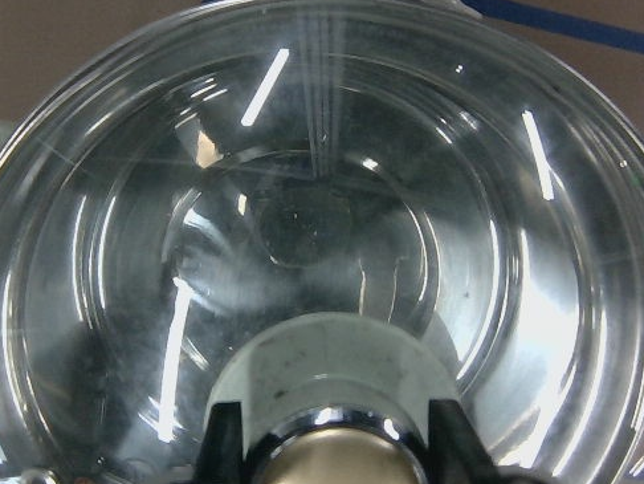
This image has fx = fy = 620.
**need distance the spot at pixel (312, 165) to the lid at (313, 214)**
2.4 centimeters

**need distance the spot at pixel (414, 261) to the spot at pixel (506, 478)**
17.4 centimeters

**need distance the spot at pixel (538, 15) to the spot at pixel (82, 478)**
29.2 centimeters

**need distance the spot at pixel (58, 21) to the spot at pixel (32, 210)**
15.0 centimeters

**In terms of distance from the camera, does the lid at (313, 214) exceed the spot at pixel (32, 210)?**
yes

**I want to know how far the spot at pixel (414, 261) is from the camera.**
28.8 centimeters

